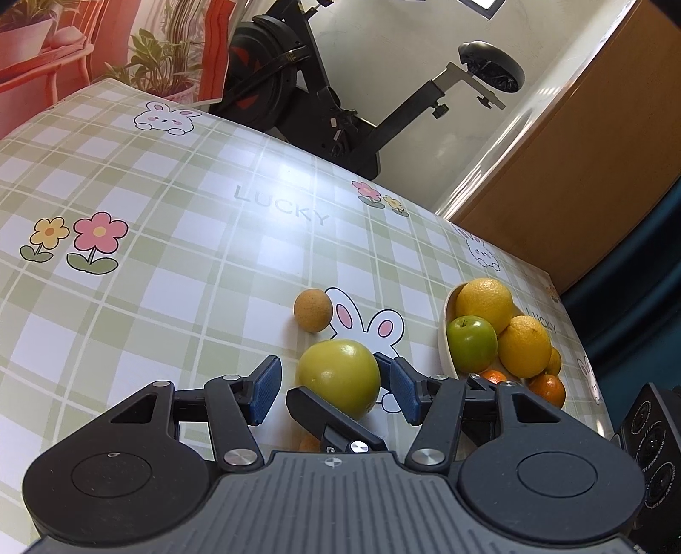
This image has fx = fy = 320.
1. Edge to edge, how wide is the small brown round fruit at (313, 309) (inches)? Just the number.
1.0
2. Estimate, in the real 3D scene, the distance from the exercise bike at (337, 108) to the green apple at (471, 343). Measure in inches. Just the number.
27.9
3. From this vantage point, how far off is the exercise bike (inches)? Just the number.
28.3
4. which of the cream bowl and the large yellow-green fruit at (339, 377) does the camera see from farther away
cream bowl
